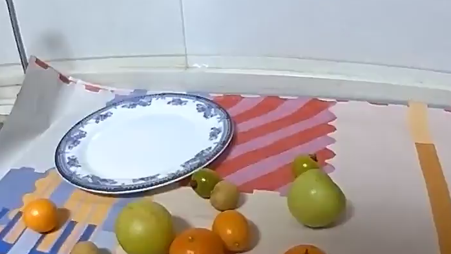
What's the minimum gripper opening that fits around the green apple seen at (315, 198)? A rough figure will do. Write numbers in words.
forty-nine millimetres
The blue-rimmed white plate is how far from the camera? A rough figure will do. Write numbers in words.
four hundred fifty-seven millimetres
